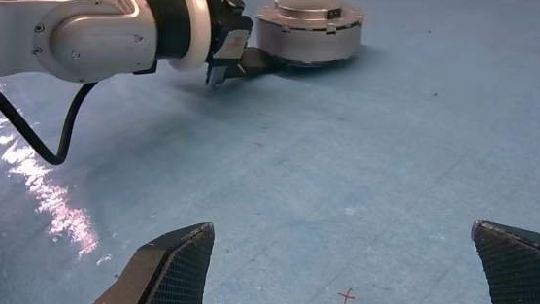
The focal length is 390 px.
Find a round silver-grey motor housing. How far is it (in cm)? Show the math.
Position in the image: (303, 31)
Edges: (257, 31), (361, 31)
Size in pixels = 361 − 257 = 104 px
Real size ≈ 9.3 cm
Depth = focal length × real size / size in pixels = 390 × 9.3 / 104 = 34.9 cm
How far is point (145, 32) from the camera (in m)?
0.240
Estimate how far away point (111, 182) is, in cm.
24.3
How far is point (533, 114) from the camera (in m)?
0.248
